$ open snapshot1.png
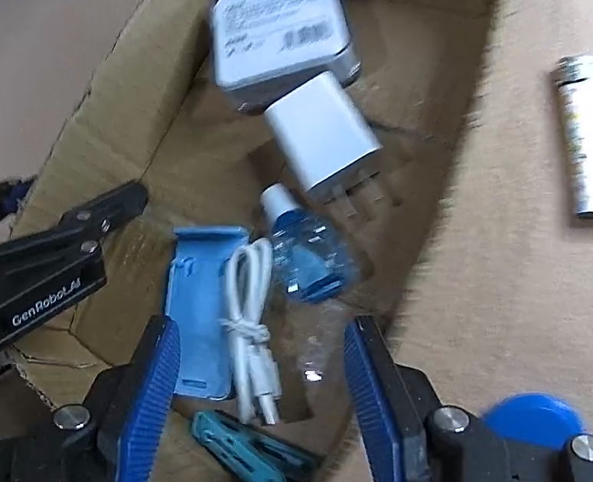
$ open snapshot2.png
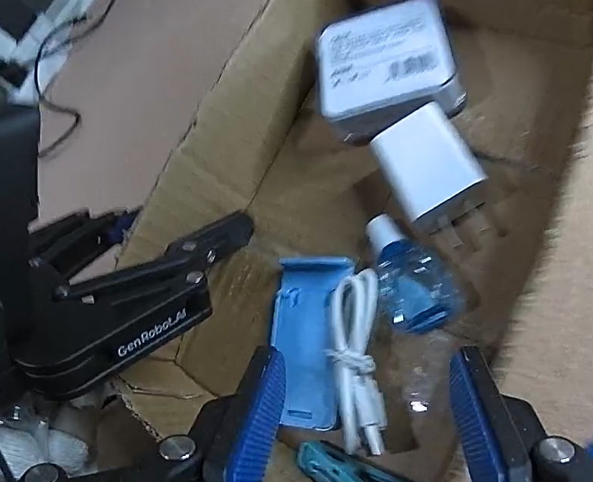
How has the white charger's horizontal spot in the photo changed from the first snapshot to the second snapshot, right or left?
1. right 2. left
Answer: 1. right
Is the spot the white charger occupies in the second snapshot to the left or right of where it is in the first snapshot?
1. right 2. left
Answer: 1. right
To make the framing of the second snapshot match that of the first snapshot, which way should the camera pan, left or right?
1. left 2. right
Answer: 2. right
